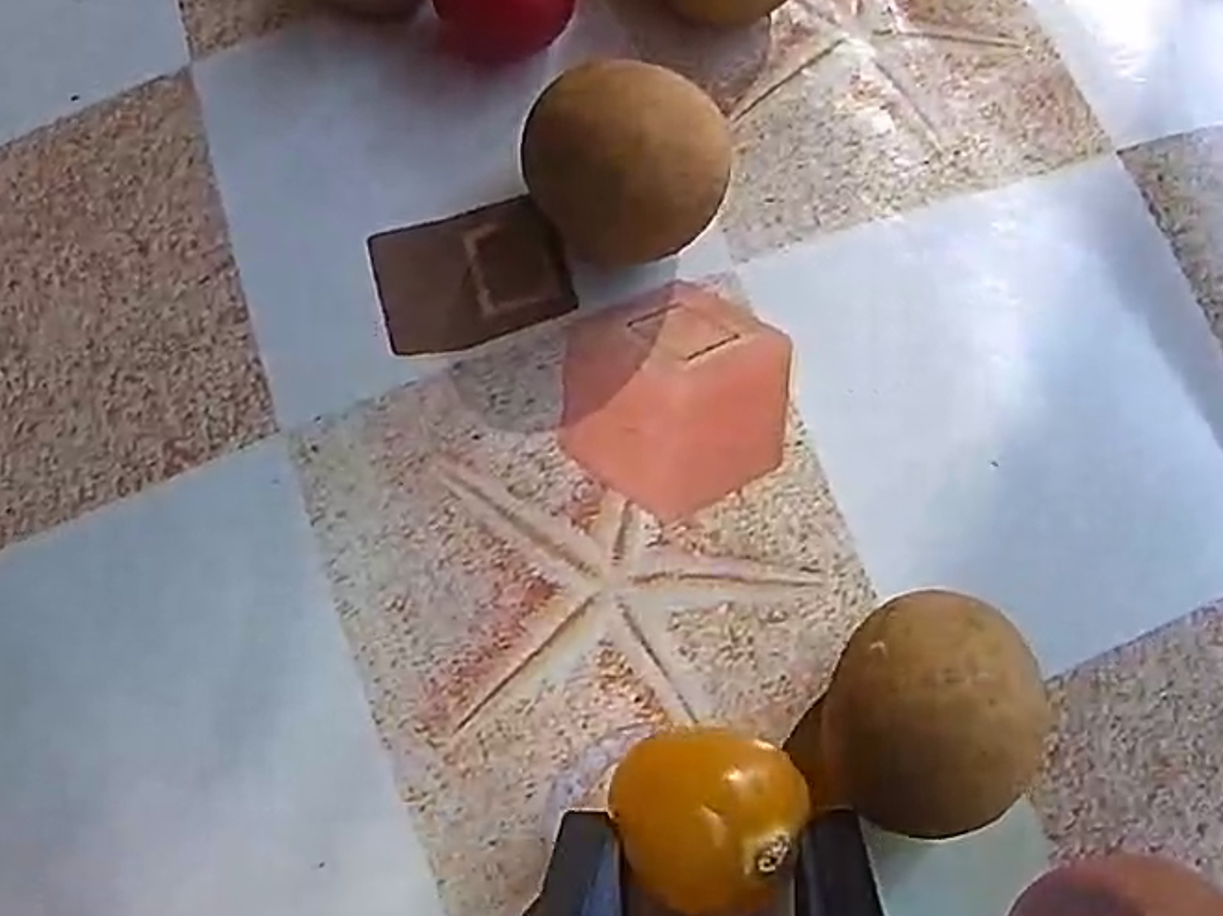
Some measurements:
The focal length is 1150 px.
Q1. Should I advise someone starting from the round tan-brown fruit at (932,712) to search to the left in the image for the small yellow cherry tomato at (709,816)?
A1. yes

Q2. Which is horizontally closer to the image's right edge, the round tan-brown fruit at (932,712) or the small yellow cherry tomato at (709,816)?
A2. the round tan-brown fruit

